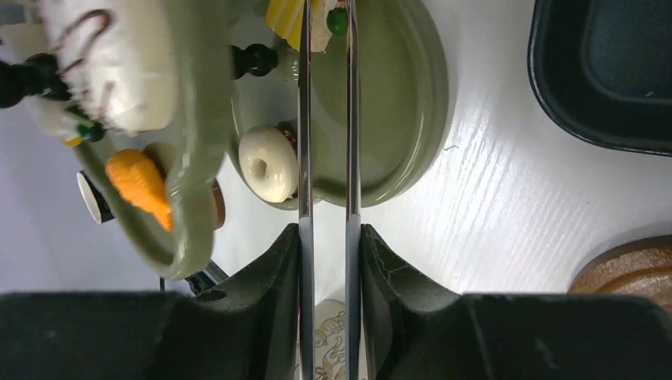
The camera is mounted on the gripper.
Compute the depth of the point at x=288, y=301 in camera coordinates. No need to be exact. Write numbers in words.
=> ninety millimetres
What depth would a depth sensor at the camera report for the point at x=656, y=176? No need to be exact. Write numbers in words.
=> one hundred forty-three millimetres
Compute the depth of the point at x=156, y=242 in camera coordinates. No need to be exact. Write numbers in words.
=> two hundred twenty-one millimetres
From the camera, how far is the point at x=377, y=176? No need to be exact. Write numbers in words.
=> two hundred forty millimetres
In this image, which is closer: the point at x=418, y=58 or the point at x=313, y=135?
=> the point at x=418, y=58
